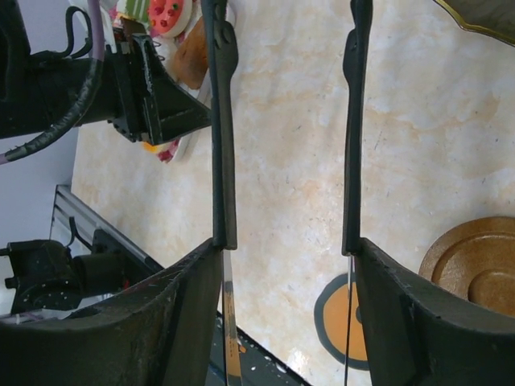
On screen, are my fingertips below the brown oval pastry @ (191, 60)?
Yes.

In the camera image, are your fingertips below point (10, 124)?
Yes.

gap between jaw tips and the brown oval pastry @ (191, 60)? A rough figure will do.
It's 330 millimeters.

